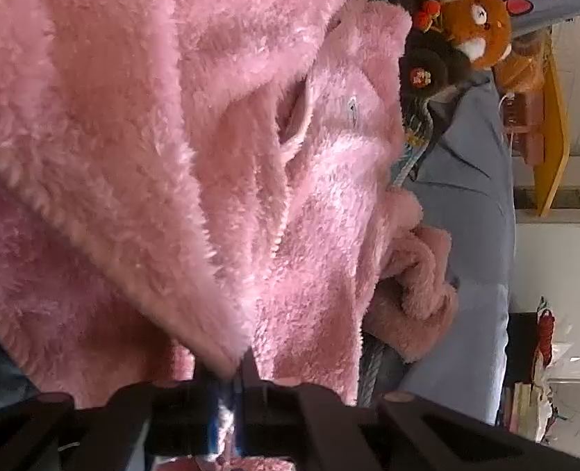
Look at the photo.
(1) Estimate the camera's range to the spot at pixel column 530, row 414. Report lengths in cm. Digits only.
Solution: 84.1
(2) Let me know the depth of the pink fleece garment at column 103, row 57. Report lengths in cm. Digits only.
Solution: 12.4
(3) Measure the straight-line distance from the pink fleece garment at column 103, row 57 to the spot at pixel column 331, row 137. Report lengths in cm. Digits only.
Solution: 24.6
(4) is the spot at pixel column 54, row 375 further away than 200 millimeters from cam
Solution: no
